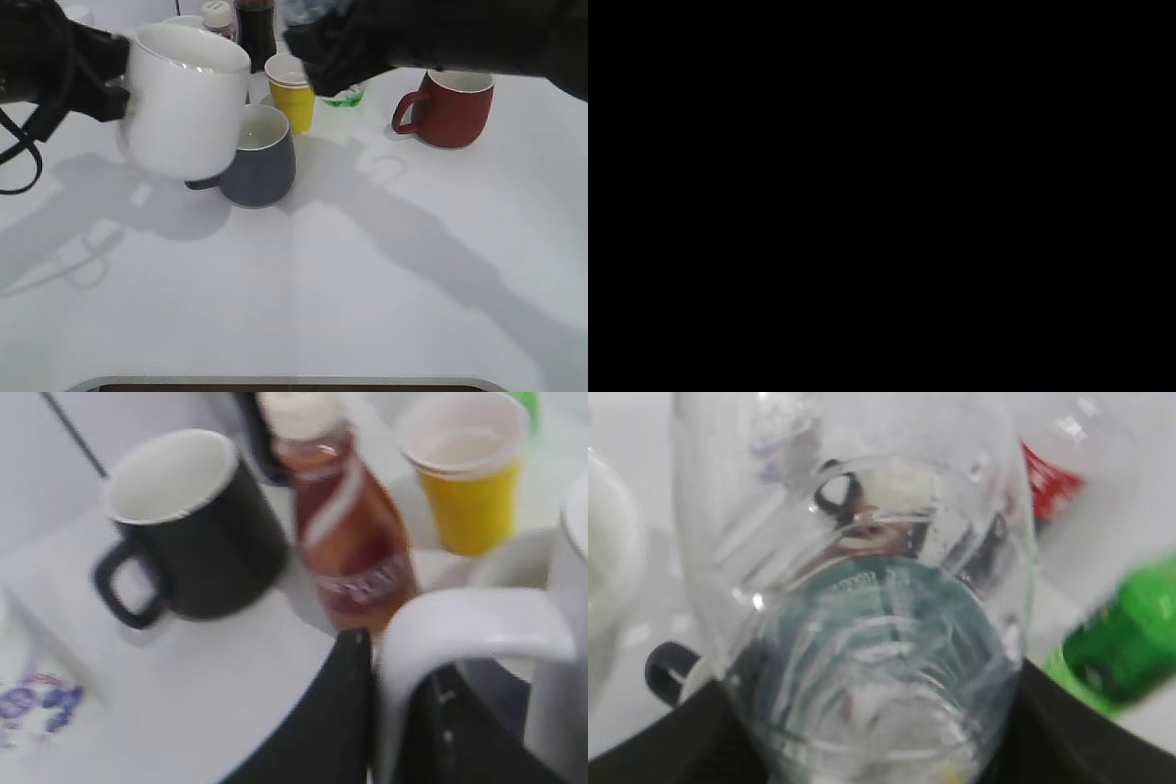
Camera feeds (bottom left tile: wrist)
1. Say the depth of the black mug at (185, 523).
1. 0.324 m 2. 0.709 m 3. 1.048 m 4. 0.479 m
1
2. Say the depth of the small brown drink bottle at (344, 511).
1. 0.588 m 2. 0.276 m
2
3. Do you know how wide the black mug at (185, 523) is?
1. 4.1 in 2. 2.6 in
1
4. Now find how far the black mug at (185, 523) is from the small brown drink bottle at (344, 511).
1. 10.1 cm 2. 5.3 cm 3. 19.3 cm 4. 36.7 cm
1
